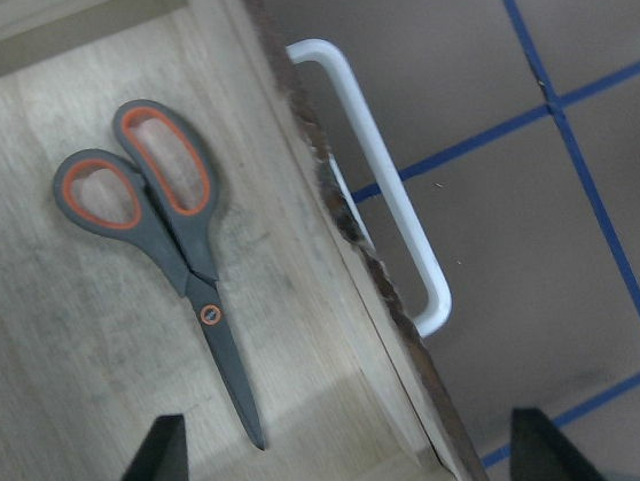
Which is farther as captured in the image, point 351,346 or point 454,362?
point 454,362

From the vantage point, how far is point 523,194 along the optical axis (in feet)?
1.450

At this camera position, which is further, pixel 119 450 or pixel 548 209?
pixel 548 209

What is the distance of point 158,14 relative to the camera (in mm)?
301

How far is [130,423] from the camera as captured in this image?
291 mm

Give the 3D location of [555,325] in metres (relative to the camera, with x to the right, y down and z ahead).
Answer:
(0.195, 0.070, 0.448)

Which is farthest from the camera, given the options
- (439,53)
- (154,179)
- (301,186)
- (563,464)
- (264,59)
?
(439,53)

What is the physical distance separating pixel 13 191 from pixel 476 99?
34.2 centimetres

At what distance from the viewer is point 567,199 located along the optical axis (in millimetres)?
446

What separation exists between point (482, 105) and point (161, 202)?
0.276 meters

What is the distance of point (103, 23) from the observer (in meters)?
0.296

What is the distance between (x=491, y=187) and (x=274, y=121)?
0.240m

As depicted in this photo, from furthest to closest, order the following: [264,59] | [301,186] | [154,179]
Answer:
[154,179] → [301,186] → [264,59]

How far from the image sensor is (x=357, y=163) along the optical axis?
1.363ft

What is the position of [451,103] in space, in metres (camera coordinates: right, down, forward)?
(0.106, -0.111, 0.433)

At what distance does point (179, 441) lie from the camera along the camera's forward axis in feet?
0.453

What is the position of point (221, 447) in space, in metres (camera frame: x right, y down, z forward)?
(-0.055, 0.116, 0.300)

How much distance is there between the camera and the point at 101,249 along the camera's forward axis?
11.45 inches

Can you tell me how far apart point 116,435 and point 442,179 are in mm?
299

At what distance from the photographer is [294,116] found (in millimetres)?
240

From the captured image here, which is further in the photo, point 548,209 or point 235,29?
point 548,209

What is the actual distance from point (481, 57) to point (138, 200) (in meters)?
0.299

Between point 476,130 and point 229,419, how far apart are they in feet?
0.964
